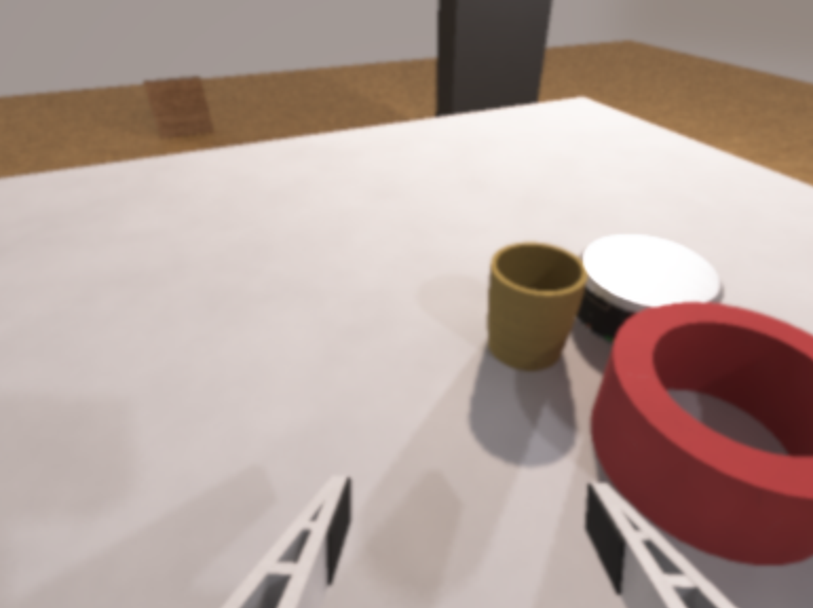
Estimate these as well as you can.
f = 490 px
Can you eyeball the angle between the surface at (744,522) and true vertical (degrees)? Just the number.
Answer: 0
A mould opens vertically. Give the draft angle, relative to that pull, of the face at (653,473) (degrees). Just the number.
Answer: 0
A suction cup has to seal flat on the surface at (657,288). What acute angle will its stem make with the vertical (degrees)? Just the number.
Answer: 0
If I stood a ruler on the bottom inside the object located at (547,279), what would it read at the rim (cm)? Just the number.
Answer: 5.3
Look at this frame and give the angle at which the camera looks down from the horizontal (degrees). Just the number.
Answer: 38
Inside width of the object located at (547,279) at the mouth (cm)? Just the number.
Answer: 4.5
